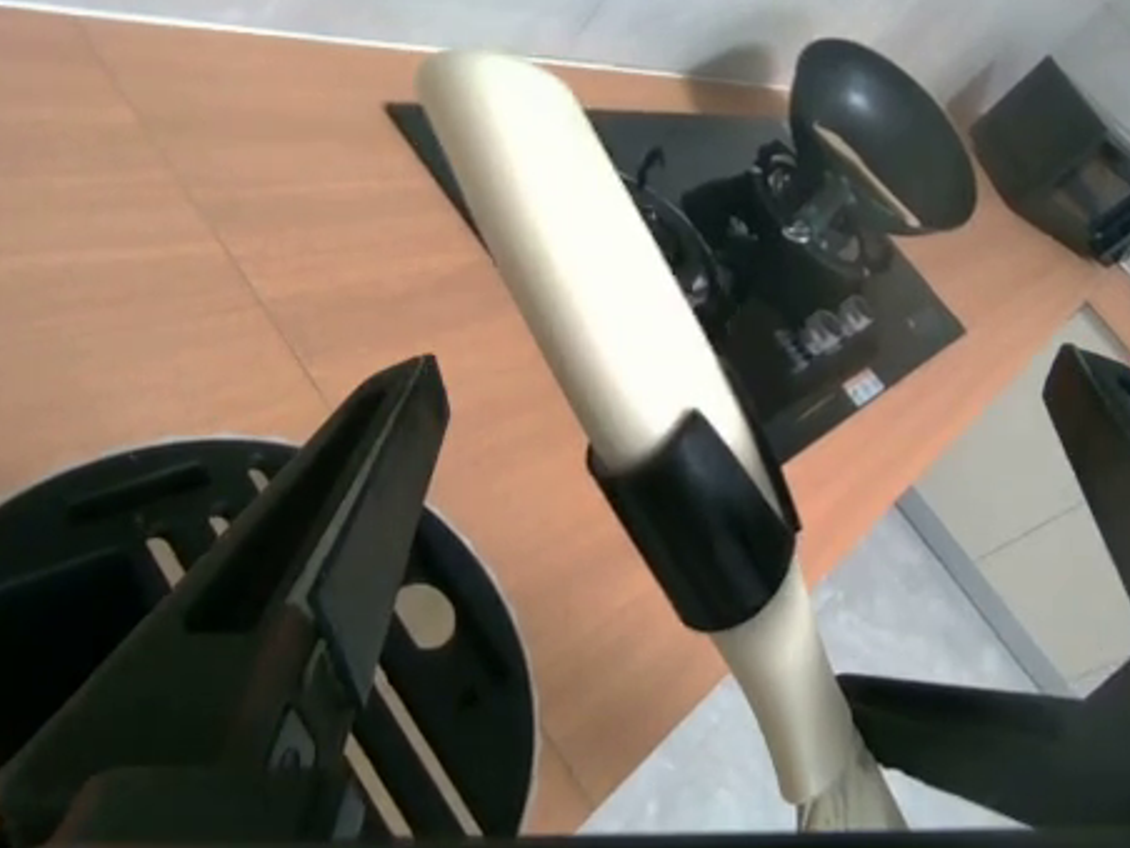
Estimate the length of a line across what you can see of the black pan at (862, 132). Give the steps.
Actual size ~ 26.5 cm
Opposite edges: (795, 77), (967, 218)
Size in the image = sqrt((967 - 795)**2 + (218 - 77)**2) = 222 px
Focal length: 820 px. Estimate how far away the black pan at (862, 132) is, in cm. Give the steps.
Distance = focal length * actual size / size in the image = 820 * 26.5 / 222 = 97.9 cm
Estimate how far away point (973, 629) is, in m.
2.140
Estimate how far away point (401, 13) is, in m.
0.675
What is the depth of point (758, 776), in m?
1.469
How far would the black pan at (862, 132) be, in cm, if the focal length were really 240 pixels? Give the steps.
Distance = focal length * actual size / size in the image = 240 * 26.5 / 222 = 28.6 cm
